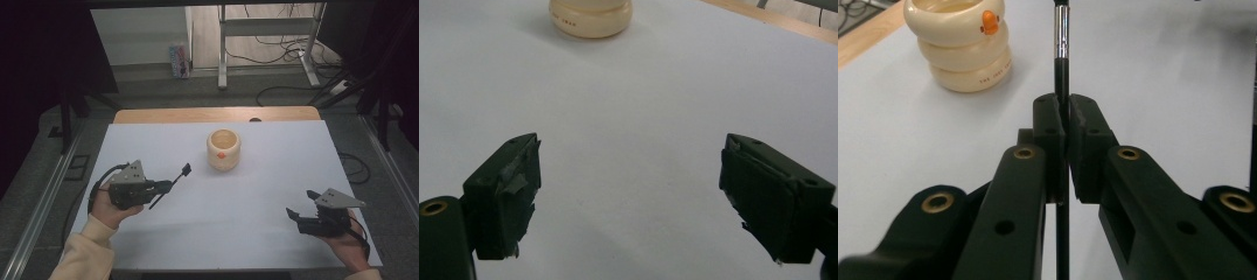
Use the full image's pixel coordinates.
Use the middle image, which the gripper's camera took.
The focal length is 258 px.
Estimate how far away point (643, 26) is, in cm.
32.8
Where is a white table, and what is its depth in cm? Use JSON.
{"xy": [640, 103], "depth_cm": 24.0}
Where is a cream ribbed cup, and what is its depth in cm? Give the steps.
Pixel: (592, 15)
Edge pixels: (551, 17), (630, 17)
Size in pixels = 630 - 551 = 79 px
Real size: about 9.2 cm
Depth = focal length * real size / size in pixels = 258 * 9.2 / 79 = 30.0 cm
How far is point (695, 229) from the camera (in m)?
0.170
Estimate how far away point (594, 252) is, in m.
0.158
